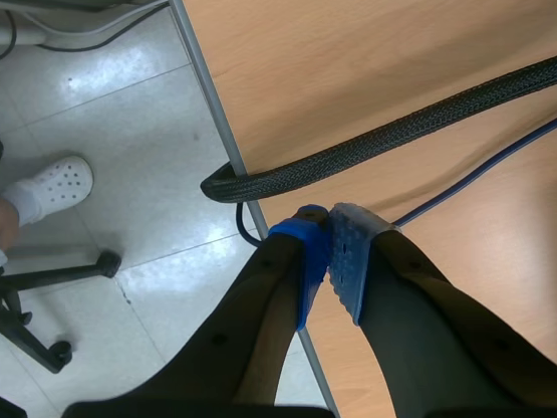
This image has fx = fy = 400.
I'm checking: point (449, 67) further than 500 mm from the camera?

no

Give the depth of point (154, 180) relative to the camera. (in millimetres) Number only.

1024

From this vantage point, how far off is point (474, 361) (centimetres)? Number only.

6.2

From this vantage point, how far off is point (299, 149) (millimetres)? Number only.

253

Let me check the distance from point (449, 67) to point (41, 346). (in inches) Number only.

45.6

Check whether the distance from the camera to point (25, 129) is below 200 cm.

yes

